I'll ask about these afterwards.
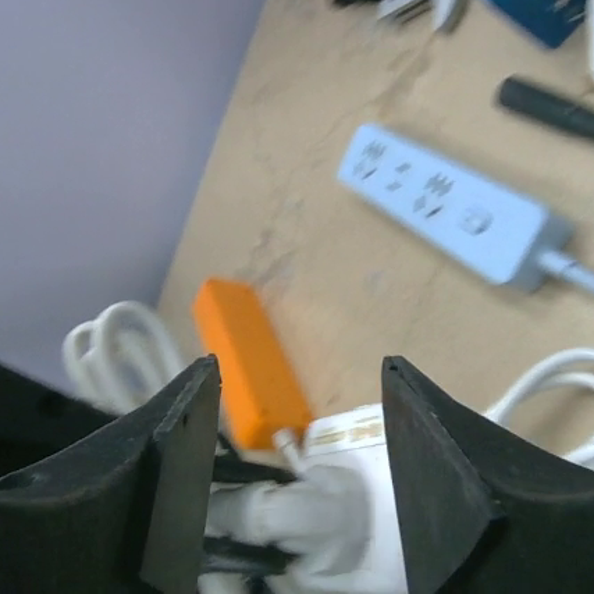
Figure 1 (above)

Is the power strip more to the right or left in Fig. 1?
Right

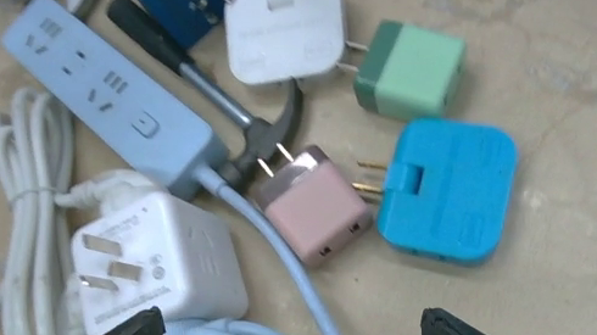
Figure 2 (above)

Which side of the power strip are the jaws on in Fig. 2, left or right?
Right

